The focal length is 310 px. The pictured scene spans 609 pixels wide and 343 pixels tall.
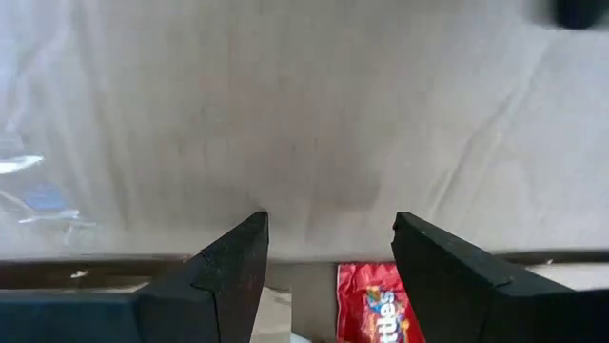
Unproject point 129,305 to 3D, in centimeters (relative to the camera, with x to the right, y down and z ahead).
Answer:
(-1.9, 1.5, 3.4)

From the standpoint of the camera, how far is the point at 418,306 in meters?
0.087

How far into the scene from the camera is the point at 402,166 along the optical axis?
114 millimetres

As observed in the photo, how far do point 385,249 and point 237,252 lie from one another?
0.270ft

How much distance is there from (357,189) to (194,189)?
0.194 ft

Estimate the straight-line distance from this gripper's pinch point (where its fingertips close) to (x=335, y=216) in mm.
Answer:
13

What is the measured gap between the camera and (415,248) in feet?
0.285

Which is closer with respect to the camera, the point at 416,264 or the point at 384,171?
the point at 416,264

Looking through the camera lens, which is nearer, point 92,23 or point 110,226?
point 92,23

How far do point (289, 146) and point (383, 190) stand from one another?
0.041m

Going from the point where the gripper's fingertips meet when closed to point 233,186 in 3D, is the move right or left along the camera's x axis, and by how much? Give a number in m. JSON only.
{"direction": "left", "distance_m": 0.035}

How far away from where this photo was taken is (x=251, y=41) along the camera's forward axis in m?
0.087

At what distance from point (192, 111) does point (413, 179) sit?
82 mm

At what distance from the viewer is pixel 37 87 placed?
8.7 centimetres

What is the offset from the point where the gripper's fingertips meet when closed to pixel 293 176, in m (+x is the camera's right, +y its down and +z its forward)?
(-0.014, -0.017, 0.001)

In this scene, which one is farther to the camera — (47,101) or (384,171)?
(384,171)

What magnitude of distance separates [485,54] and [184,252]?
128 millimetres

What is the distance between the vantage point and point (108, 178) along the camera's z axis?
0.337 feet

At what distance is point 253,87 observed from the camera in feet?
0.306

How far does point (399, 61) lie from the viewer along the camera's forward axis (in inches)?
3.73

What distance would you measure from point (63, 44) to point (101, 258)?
0.078 m

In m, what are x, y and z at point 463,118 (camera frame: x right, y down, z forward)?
(0.056, -0.019, 0.107)

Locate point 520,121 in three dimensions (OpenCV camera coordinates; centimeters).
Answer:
(7.9, -1.8, 11.0)

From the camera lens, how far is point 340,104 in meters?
0.099
